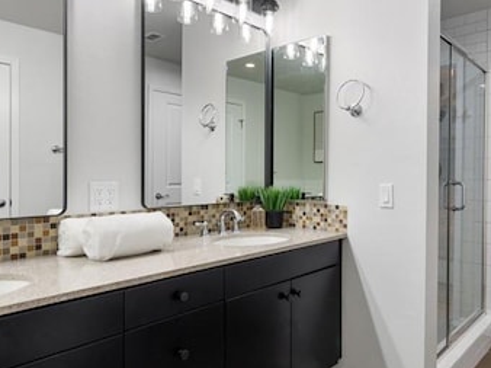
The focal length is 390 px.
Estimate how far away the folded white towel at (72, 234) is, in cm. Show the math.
Endpoints: (72, 217), (72, 257)
Real span ~ 15.5 cm
Span in pixels = 257 - 217 = 40 px
Depth = focal length * real span / span in pixels = 390 * 15.5 / 40 = 151.1 cm
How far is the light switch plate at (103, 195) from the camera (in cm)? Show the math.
Endpoints: (103, 180), (103, 213)
Real span ~ 14.1 cm
Span in pixels = 213 - 180 = 33 px
Depth = focal length * real span / span in pixels = 390 * 14.1 / 33 = 166.6 cm
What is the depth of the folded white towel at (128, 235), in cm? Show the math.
Endpoints: (82, 241), (174, 229)
Real span ~ 35.5 cm
Span in pixels = sqrt((174 - 82)**2 + (241 - 229)**2) = 93 px
Depth = focal length * real span / span in pixels = 390 * 35.5 / 93 = 148.9 cm
